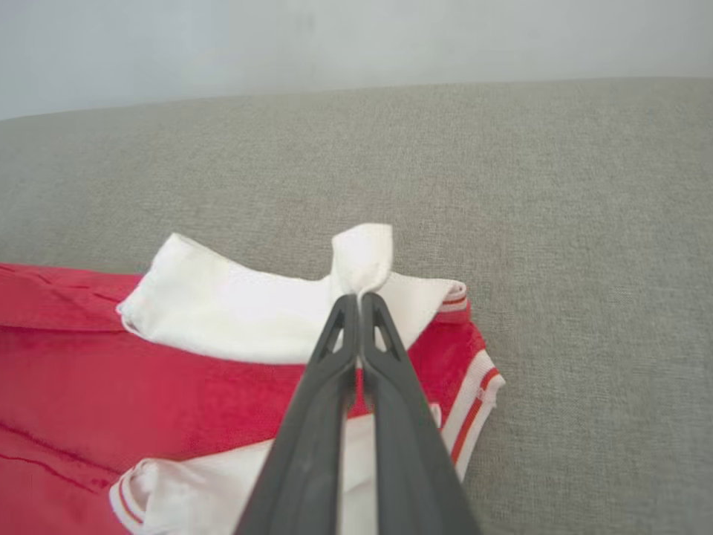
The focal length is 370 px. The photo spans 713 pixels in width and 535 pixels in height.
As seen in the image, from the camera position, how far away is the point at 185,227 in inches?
10.42

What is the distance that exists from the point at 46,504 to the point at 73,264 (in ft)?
0.531

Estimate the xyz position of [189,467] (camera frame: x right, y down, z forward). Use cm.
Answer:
(-7.2, 8.5, 14.9)

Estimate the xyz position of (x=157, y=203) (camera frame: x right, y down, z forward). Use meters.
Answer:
(-0.153, -0.049, 0.287)

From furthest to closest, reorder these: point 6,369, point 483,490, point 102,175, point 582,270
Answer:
1. point 102,175
2. point 6,369
3. point 582,270
4. point 483,490

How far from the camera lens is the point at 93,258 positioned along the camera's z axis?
26.2cm

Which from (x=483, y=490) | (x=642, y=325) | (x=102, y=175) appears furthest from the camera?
(x=102, y=175)

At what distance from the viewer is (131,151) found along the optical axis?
1.136 feet

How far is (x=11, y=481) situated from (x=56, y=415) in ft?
0.116

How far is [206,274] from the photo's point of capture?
15.4cm

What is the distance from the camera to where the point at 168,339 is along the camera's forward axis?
15.4 centimetres

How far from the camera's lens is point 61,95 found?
63.7 cm

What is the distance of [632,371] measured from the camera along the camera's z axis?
15.6 centimetres

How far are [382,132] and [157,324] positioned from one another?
0.706 ft

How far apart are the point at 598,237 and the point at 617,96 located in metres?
0.153

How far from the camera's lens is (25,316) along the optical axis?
22.7 cm

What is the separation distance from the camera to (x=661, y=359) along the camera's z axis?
0.515ft

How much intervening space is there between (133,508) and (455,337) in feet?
0.515

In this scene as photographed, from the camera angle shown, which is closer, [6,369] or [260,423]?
[260,423]

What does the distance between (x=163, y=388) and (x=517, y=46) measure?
0.503 metres

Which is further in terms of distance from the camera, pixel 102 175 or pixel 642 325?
pixel 102 175

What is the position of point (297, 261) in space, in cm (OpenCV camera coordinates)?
(-3.7, -0.4, 22.6)
